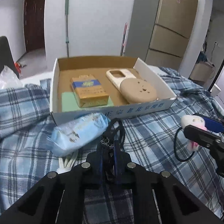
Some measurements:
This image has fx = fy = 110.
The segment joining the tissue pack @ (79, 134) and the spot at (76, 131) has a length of 0.5 cm.
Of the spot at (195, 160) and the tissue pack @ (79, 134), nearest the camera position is the tissue pack @ (79, 134).
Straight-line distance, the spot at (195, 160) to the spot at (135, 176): 17.3 cm.
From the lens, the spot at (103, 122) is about 14.0 cm away.
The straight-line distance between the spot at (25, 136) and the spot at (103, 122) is 13.1 cm.
